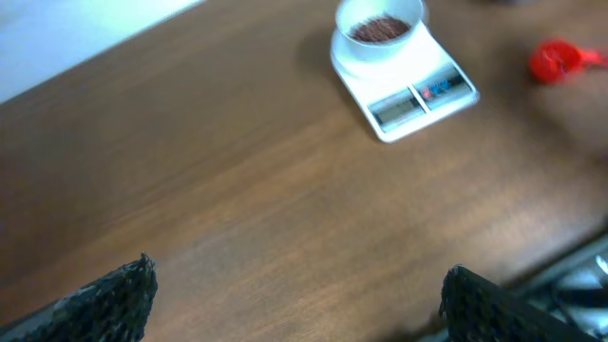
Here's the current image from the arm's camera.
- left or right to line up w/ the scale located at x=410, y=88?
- Pretty sure it's right.
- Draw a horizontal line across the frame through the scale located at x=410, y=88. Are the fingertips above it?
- No.
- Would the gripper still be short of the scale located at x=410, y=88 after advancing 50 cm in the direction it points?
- no
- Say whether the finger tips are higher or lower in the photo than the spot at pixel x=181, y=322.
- The finger tips are higher in the photo.
